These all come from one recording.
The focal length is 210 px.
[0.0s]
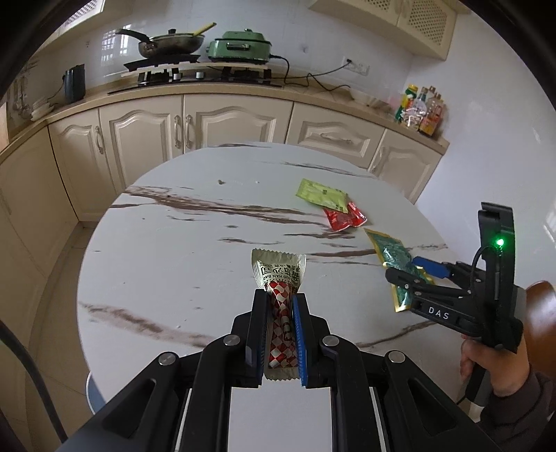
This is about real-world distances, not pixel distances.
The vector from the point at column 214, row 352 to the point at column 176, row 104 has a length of eighty-five centimetres.
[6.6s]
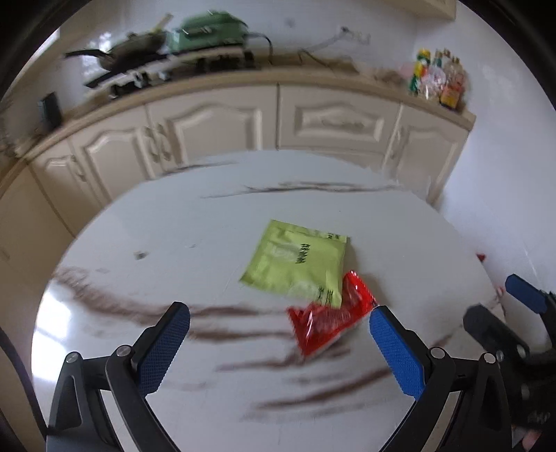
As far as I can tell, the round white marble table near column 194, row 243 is nineteen centimetres from the camera.
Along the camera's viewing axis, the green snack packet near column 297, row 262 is sixteen centimetres out.
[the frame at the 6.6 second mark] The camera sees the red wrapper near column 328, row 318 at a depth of fourteen centimetres.
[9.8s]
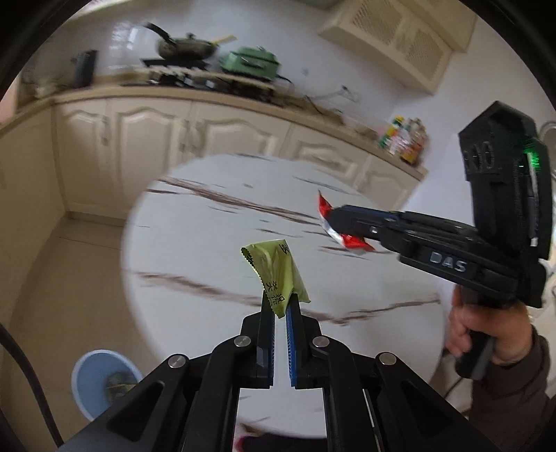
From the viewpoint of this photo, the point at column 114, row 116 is sixty-five centimetres away.
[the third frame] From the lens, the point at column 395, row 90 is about one hundred fifteen centimetres away.
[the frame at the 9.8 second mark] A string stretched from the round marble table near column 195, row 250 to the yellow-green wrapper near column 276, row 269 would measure nineteen centimetres.
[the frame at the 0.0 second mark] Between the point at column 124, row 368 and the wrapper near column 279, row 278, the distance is sixteen centimetres.
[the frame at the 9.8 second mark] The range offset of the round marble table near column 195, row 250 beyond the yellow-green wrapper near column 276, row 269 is fifteen centimetres.
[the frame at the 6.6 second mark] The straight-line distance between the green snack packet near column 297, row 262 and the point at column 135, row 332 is fourteen centimetres.
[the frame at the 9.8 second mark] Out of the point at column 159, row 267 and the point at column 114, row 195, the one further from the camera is the point at column 114, row 195.
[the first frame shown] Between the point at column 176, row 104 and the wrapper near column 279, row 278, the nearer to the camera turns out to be the wrapper near column 279, row 278.
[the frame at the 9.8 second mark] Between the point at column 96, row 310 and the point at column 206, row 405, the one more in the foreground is the point at column 206, row 405.
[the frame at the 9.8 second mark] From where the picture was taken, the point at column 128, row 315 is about seventy-eight centimetres away.
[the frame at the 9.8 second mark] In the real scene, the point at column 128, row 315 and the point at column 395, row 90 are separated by two hundred eleven centimetres, point to point.
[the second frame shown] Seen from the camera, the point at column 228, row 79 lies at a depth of forty-six centimetres.
